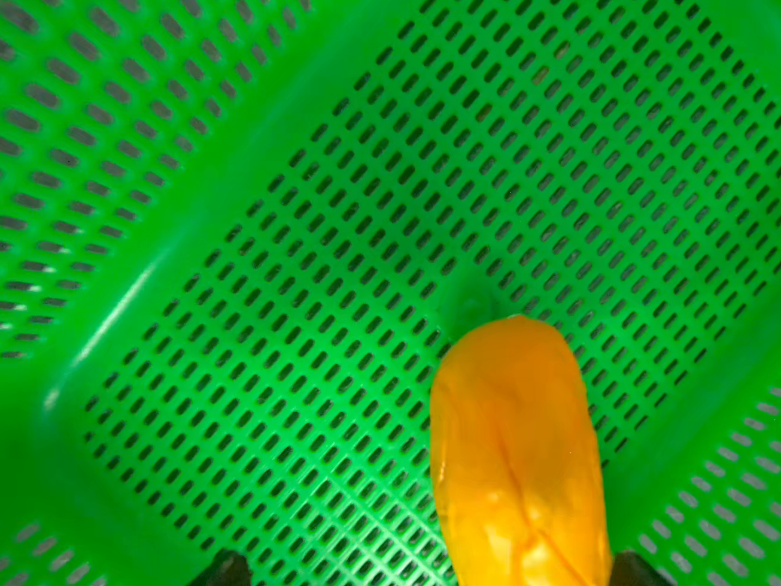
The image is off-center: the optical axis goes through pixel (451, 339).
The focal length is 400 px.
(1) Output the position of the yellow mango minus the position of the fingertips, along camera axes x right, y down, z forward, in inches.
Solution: (0.8, -0.7, 0.6)
